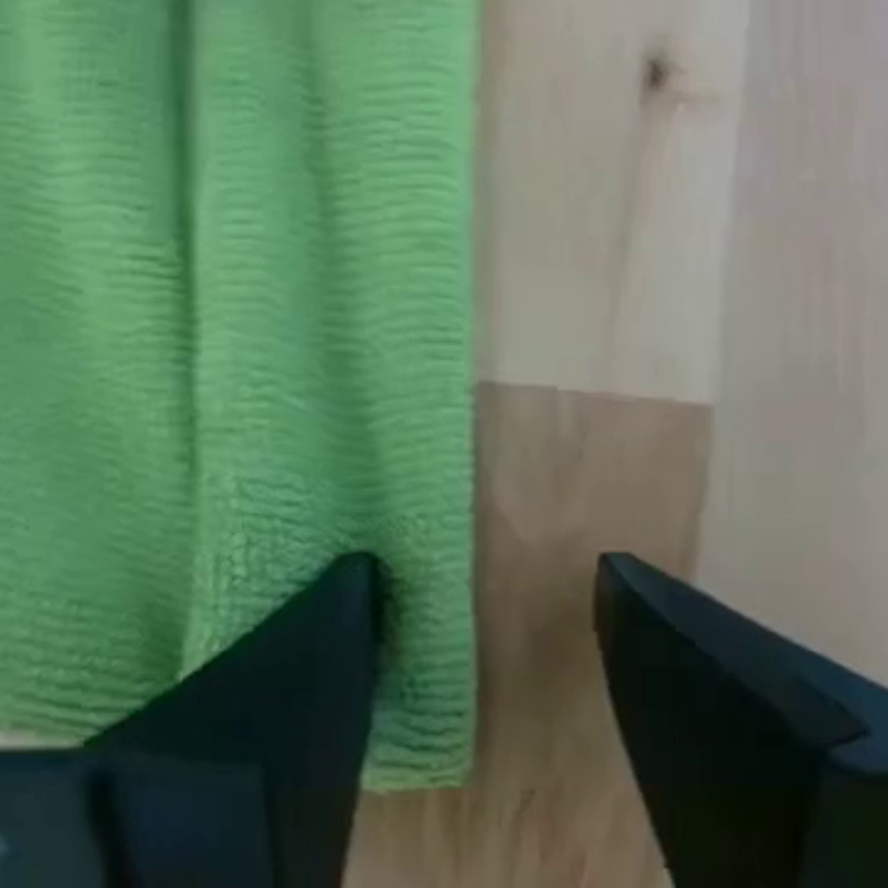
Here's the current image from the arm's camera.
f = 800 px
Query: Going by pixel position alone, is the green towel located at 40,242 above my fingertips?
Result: Yes.
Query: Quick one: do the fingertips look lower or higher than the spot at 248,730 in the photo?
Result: The fingertips are higher in the photo.
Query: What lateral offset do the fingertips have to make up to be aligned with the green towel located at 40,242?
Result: Maybe 6.7 cm to the left.
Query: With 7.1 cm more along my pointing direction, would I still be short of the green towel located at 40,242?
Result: No
